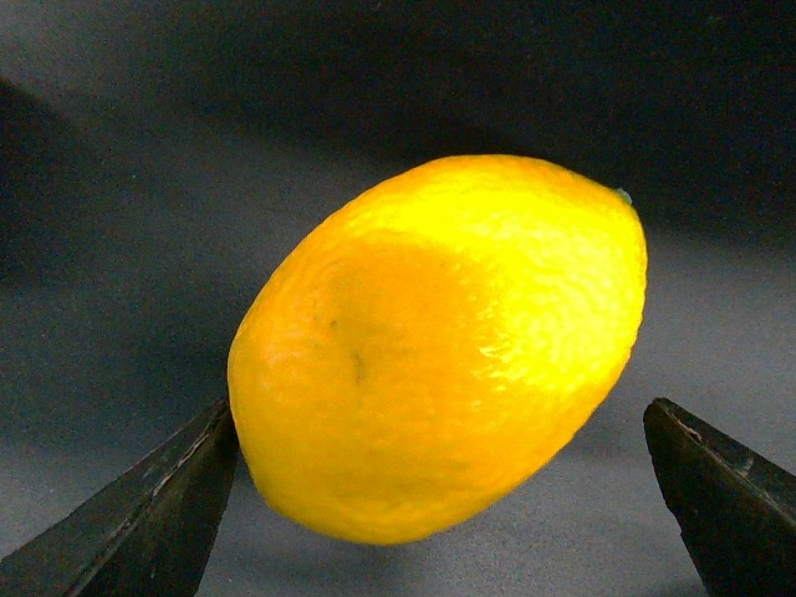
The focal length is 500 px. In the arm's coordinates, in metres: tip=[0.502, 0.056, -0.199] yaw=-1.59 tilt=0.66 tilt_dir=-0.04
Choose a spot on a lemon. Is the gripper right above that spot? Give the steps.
Lemon: at (435, 350)
Where the gripper would land: (436, 415)
Error right in the picture: about -0.003 m
Error up in the picture: about 0.011 m
Picture right, in the arm's axes = (cos(yaw), sin(yaw)) = (cos(-1.59), sin(-1.59)) = (-0.019, -1.000)
Picture up, in the arm's axes = (-sin(yaw), cos(yaw)) = (1.000, -0.019)
Move = error right * picture right + error up * picture up = -0.003 * (-0.019, -1.000) + 0.011 * (1.000, -0.019) = (0.011, 0.003) m
New position = tip + move = (0.502, 0.056) + (0.011, 0.003) = (0.513, 0.059) m
Length of the move = sqrt(0.011^2 + 0.003^2) = 0.011 m
Lined up (within 0.02 m)? 0.011 < 0.02, so yes
